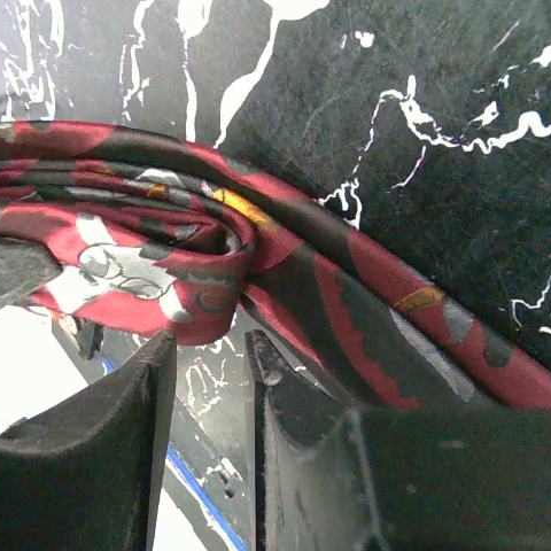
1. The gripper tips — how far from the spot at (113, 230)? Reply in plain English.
The gap is 4.3 cm.
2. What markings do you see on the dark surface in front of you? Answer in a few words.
White, irregular marble-like veins
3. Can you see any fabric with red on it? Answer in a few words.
Yes, a folded, shiny cloth
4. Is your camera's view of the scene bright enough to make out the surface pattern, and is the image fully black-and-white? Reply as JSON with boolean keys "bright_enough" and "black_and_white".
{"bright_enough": true, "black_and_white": false}
